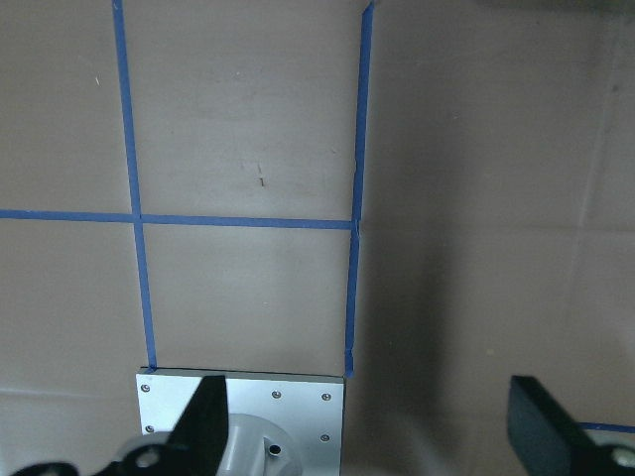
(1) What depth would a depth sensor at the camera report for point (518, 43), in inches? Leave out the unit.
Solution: 17.2
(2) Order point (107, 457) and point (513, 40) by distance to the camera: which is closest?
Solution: point (513, 40)
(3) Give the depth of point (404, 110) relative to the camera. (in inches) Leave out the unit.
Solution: 18.1
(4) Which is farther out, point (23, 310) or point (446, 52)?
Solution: point (23, 310)
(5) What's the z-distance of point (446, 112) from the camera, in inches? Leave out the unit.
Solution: 18.1
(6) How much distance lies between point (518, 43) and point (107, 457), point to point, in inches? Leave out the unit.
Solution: 26.9
